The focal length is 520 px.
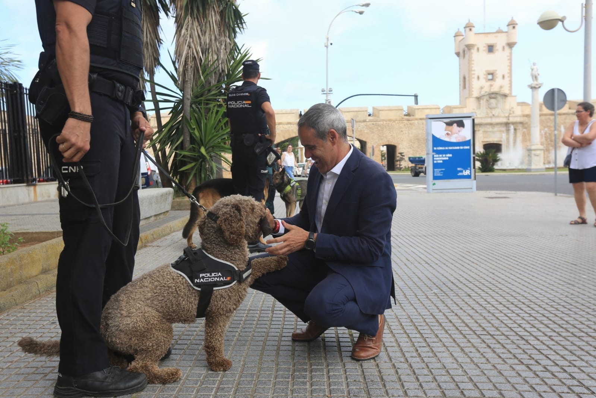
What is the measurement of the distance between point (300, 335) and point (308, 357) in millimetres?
276

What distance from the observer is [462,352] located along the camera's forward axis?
11.0 ft

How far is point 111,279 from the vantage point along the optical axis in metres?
3.12

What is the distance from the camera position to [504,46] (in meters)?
72.6

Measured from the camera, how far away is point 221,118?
11.5m

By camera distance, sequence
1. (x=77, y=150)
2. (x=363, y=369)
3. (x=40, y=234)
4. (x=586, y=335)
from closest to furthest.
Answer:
1. (x=77, y=150)
2. (x=363, y=369)
3. (x=586, y=335)
4. (x=40, y=234)

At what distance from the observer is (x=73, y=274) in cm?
262

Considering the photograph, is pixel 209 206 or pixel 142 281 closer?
pixel 142 281

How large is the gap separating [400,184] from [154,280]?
2665 centimetres

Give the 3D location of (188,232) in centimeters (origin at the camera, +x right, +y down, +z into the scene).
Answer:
(-140, 43, 670)

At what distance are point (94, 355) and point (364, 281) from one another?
5.28ft

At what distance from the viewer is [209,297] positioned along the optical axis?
299 centimetres

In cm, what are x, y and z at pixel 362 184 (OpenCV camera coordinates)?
(41, -9, 335)

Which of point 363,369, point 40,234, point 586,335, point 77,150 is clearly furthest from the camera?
point 40,234

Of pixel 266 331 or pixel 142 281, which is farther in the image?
pixel 266 331

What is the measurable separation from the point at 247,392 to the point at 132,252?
3.64ft

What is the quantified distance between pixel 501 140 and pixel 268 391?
63866 millimetres

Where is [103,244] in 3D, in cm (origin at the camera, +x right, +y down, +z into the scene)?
(-101, 23, 271)

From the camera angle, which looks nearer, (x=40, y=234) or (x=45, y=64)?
(x=45, y=64)

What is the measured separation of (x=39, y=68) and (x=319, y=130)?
1.64 metres

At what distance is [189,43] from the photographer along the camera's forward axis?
463 inches

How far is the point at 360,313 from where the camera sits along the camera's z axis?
3246 millimetres

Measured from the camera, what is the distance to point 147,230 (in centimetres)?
781
